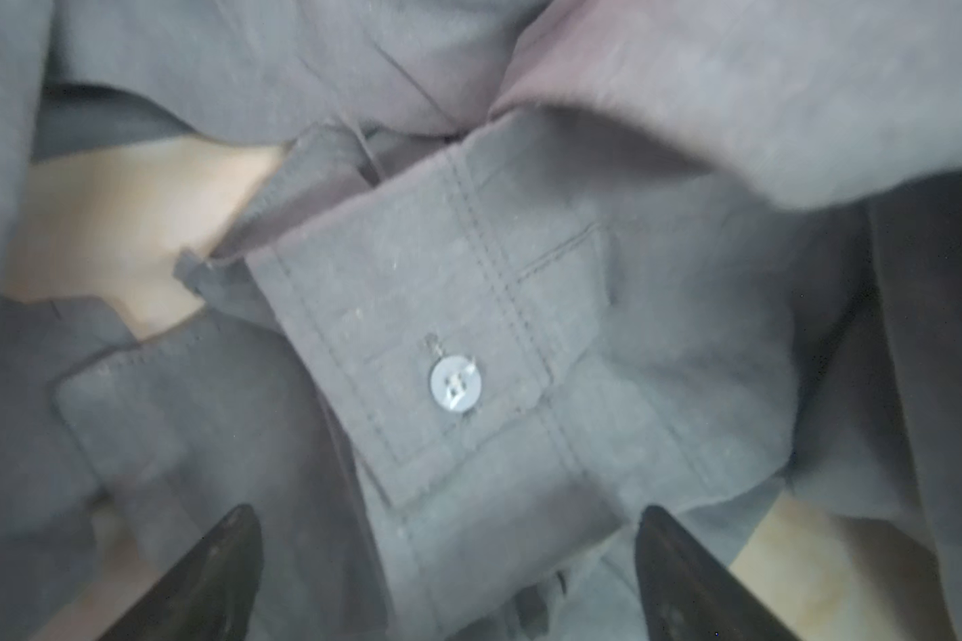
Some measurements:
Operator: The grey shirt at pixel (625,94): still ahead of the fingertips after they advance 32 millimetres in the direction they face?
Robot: No.
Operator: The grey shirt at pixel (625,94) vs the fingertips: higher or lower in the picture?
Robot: Higher.
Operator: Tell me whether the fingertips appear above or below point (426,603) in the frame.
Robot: Above.
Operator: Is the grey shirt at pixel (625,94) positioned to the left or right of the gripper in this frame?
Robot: right
